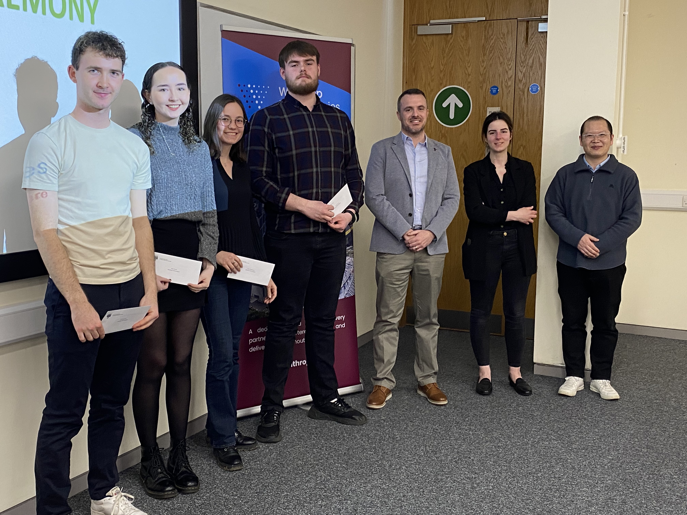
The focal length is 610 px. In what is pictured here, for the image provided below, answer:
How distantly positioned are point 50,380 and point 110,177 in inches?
26.5

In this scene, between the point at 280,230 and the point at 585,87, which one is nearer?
the point at 280,230

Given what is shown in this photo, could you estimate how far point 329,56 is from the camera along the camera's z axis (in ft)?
11.1

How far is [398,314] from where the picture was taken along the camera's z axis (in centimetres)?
335

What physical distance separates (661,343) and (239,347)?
11.0 ft

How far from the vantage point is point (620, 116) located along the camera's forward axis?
381 cm

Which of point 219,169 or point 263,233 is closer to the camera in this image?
point 219,169

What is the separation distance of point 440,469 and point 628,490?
742 millimetres

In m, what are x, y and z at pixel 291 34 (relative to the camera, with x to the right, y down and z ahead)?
(-0.27, -1.15, 3.15)

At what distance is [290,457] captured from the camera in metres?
2.70

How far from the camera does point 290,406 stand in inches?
128

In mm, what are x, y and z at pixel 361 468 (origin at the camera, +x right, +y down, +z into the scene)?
(77, 900, 2592)

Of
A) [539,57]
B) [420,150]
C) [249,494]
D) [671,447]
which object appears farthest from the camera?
[539,57]

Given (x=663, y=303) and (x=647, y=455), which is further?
(x=663, y=303)

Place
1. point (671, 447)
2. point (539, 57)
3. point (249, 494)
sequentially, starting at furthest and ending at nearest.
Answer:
point (539, 57) → point (671, 447) → point (249, 494)

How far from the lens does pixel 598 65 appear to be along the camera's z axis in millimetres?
3516

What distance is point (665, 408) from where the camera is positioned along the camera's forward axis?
3.25 metres

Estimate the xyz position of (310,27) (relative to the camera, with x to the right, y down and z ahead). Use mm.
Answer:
(-200, -1390, 3664)

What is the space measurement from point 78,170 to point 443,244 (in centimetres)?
201

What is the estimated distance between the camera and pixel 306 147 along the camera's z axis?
2812 mm

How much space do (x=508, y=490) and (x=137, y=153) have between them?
189cm

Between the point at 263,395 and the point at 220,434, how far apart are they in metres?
0.43

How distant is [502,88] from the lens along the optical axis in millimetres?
4641
